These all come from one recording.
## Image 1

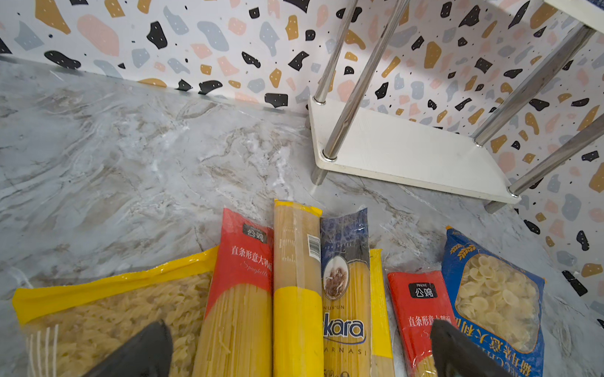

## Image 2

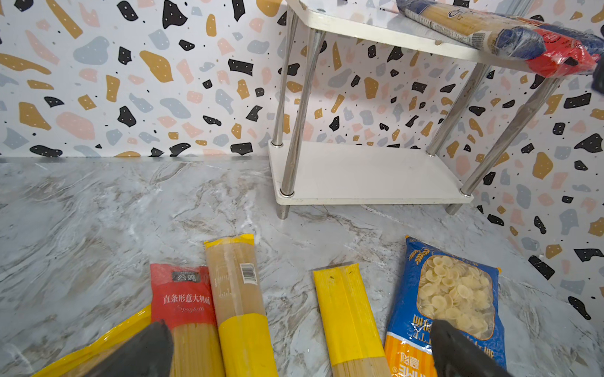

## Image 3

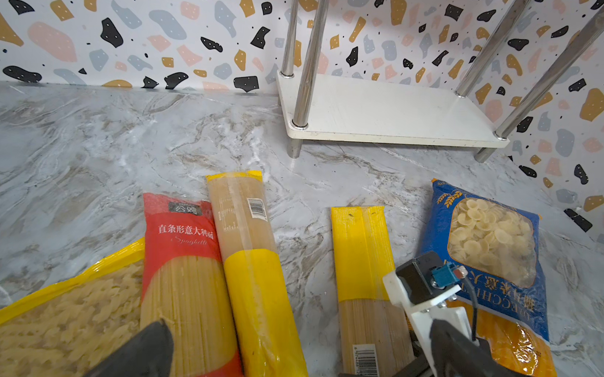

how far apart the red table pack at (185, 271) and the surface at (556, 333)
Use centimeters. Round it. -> 51 cm
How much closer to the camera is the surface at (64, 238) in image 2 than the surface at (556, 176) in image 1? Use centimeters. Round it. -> 22 cm
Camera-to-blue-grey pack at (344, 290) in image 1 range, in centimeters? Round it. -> 30 cm
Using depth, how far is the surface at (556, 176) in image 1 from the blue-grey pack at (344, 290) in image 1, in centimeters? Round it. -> 71 cm
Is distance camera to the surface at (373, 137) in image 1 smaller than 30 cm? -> No
